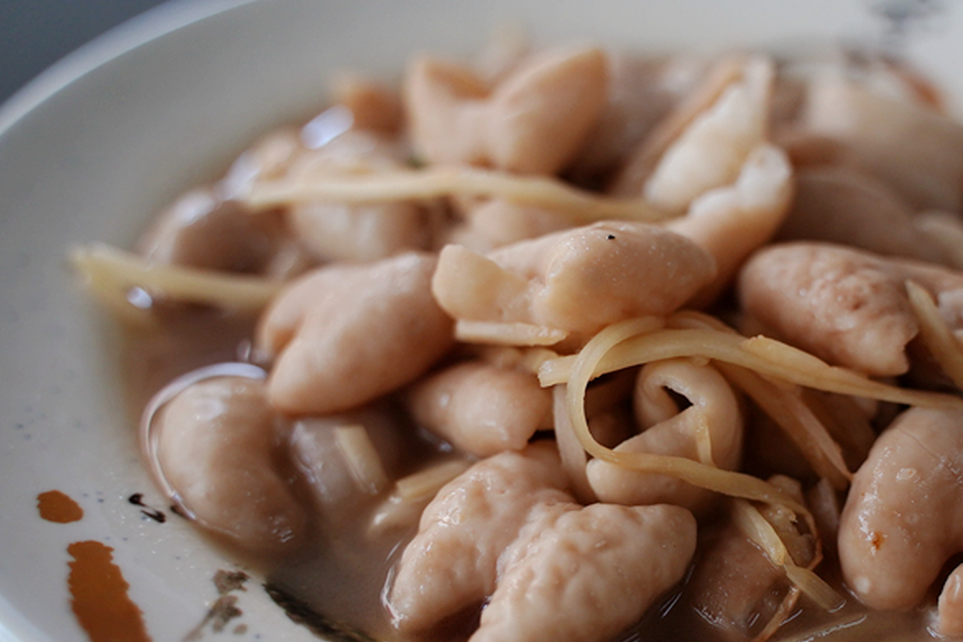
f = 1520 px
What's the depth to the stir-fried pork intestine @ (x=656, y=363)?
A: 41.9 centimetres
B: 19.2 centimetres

B

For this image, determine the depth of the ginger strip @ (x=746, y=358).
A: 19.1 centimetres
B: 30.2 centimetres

A

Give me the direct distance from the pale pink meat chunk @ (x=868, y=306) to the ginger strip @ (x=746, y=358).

1.6 centimetres

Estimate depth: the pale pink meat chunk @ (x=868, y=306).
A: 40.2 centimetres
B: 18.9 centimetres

B

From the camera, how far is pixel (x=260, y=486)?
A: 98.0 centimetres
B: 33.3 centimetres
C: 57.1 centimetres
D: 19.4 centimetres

D

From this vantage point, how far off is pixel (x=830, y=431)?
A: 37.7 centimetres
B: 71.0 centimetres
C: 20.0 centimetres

C

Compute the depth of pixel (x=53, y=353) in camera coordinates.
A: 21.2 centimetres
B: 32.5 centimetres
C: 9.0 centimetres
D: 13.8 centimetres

A

